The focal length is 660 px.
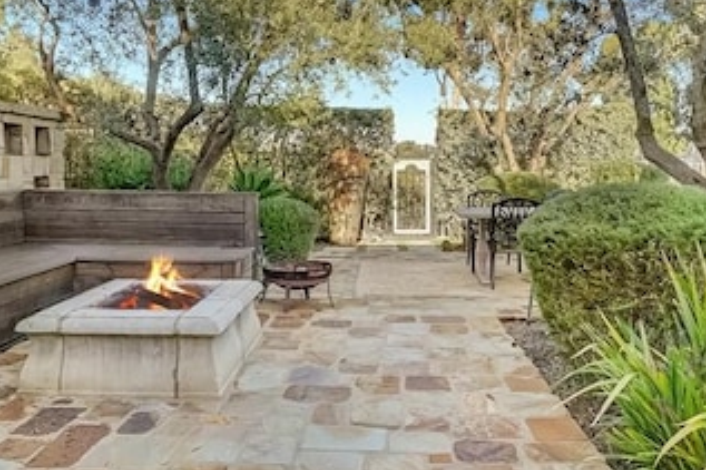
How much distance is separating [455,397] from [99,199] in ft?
13.4

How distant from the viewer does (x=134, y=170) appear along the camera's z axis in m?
8.07

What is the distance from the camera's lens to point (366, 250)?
10071 millimetres

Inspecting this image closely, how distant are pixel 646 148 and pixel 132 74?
18.3 feet

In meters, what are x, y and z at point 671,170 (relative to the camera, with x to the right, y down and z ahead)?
(3.50, -0.71, 6.92)

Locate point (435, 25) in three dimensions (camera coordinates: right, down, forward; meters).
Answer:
(1.39, -3.51, 10.62)

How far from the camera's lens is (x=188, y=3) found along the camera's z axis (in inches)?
249

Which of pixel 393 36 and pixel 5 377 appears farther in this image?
pixel 393 36

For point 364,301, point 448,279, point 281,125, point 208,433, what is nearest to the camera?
point 208,433

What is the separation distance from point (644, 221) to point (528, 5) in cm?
836

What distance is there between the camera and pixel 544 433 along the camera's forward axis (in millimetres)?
3057

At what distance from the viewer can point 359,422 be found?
10.6 feet

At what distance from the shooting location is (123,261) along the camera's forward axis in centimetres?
541

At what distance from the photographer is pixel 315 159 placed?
10511 mm

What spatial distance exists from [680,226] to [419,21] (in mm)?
8267

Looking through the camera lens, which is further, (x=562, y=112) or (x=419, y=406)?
(x=562, y=112)

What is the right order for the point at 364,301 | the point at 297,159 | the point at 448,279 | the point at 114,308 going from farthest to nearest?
the point at 297,159
the point at 448,279
the point at 364,301
the point at 114,308

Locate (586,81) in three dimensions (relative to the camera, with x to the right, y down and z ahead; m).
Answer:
(4.01, -2.64, 10.75)

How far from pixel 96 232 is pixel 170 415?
334 centimetres

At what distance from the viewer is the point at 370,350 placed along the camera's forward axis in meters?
4.48

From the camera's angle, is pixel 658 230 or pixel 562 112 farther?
pixel 562 112

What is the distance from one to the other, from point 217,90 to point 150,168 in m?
1.72

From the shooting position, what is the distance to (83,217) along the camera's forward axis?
6245mm
